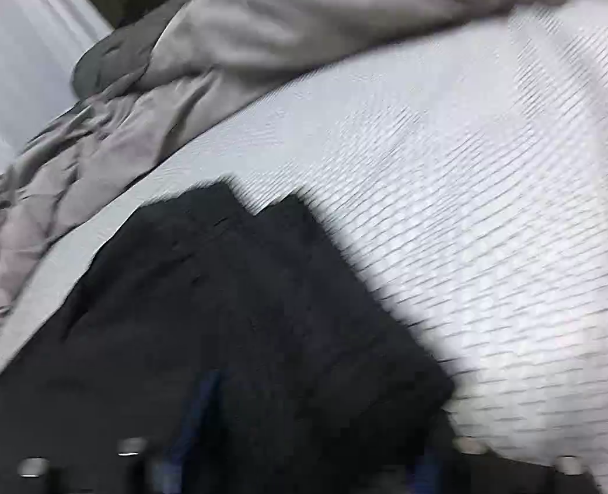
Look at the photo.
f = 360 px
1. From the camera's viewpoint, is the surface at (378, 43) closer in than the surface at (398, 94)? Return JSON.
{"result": false}
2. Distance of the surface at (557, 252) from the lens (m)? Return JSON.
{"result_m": 0.133}
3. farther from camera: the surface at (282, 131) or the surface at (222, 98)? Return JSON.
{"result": "surface at (222, 98)"}
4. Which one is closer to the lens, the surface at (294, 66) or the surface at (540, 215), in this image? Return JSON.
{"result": "surface at (540, 215)"}
